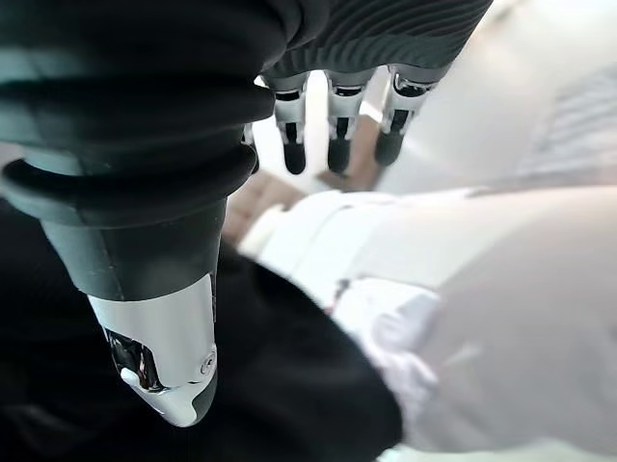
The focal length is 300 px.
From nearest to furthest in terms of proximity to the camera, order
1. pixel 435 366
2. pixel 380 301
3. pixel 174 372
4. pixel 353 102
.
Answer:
pixel 174 372 < pixel 353 102 < pixel 435 366 < pixel 380 301

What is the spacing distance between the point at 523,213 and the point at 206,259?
493 millimetres

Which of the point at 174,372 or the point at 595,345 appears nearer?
the point at 174,372

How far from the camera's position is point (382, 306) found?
50.5 centimetres

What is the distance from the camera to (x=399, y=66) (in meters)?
0.10

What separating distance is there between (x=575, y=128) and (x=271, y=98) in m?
1.32

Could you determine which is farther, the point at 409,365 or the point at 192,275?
the point at 409,365

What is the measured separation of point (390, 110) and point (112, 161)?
138 millimetres

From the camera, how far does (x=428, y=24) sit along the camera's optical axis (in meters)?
0.08

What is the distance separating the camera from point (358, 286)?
0.61m

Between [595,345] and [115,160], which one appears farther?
[595,345]

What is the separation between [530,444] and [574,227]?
246mm

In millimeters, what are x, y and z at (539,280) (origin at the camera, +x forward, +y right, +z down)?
(348, 276, 40)

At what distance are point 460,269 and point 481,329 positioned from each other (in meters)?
0.10

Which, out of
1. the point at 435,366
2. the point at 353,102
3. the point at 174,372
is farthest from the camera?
the point at 435,366

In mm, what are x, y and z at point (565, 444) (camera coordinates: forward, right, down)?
(271, 242, 179)

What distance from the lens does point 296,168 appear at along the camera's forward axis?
0.588ft

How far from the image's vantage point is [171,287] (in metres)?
0.06

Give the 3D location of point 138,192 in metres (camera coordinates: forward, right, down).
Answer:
(0.050, -0.026, -0.009)

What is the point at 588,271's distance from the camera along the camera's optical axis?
31.8 cm

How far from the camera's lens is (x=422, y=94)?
0.441 ft

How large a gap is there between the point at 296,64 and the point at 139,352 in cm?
9.0

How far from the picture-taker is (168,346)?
7.1 centimetres
